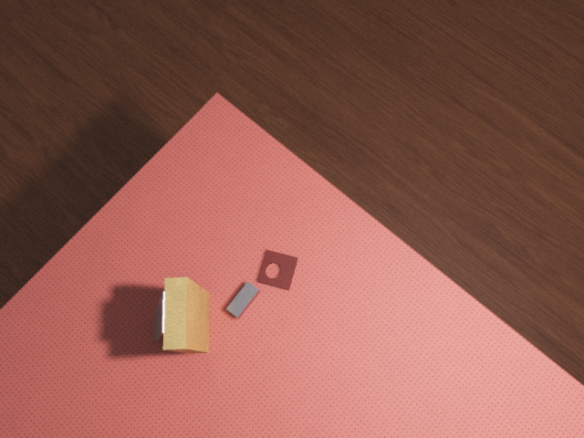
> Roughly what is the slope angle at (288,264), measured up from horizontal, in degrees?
0
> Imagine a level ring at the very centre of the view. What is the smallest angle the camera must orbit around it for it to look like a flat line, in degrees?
74
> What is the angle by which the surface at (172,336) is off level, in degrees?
0
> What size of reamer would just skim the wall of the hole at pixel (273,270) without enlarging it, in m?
0.03
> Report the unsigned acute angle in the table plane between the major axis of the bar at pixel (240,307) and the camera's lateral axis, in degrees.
53
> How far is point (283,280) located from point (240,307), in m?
0.10
